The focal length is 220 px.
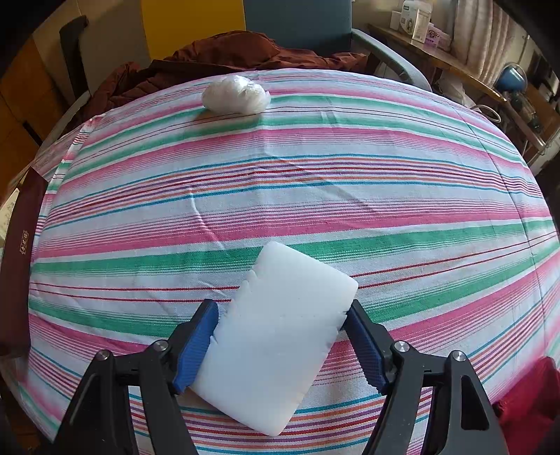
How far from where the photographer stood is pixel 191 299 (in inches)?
4.92

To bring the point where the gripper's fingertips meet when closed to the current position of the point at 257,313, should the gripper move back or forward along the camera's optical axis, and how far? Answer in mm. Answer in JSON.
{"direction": "back", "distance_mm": 24}

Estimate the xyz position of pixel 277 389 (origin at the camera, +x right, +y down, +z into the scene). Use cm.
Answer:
(-0.1, 7.1, 8.9)

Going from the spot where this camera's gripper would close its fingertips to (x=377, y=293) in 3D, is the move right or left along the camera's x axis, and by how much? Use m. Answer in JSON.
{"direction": "right", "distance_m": 0.060}

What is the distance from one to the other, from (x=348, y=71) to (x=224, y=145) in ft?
1.20

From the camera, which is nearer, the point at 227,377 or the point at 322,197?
the point at 227,377

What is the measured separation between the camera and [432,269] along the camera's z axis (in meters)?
0.13

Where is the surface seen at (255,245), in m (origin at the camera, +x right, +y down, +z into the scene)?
(-0.015, 0.000, 0.139)

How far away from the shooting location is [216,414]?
0.309ft

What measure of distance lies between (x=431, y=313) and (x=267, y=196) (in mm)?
143

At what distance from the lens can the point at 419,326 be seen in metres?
0.11

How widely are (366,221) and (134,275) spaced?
0.17 meters

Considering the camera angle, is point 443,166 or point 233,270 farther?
point 443,166

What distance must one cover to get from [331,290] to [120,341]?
0.15m

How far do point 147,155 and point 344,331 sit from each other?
23.5 centimetres

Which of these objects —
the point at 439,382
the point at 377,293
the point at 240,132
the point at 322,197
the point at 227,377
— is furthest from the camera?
the point at 240,132

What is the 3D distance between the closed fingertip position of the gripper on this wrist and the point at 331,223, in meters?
0.06

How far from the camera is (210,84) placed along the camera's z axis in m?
0.17

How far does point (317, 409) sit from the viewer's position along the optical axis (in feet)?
0.31

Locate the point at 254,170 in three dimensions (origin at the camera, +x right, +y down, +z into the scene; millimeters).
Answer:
(-19, -59, 163)

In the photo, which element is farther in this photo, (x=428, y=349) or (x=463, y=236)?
(x=463, y=236)

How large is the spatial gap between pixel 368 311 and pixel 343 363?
0.114 feet

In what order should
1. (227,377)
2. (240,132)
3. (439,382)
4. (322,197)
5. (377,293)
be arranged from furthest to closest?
(240,132), (322,197), (377,293), (227,377), (439,382)

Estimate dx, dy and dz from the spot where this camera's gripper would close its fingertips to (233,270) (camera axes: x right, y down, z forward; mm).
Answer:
(-29, -20, 3)

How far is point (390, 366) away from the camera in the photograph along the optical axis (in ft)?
0.21

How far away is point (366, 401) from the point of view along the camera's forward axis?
0.311ft

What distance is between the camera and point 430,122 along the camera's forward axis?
0.20 meters
